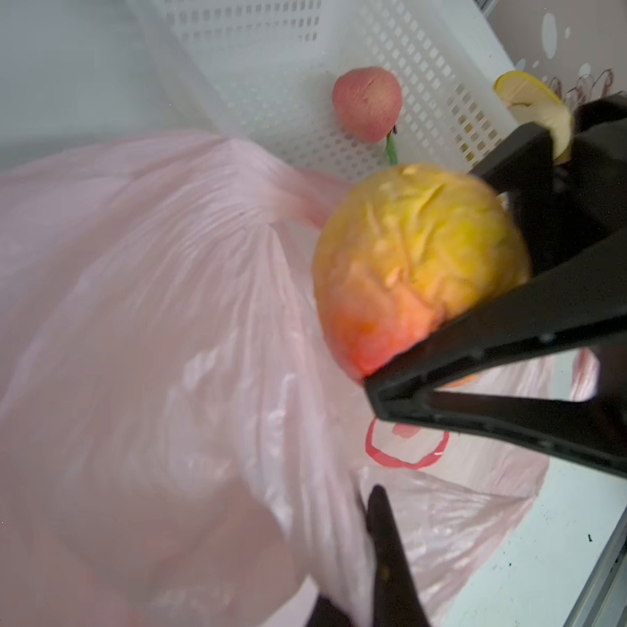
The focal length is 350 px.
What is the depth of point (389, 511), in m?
0.084
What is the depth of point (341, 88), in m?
0.339
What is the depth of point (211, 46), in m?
0.307
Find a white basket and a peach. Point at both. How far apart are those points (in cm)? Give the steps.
White basket: at (269, 53), depth: about 35.3 cm
Peach: at (367, 96), depth: about 33.8 cm
Offset in the image plane: about 10.9 cm
Depth offset = 35.3 - 33.8 = 1.5 cm
Distance = sqrt(offset in the image plane^2 + depth offset^2) = sqrt(10.9^2 + 1.5^2) = 11.0 cm
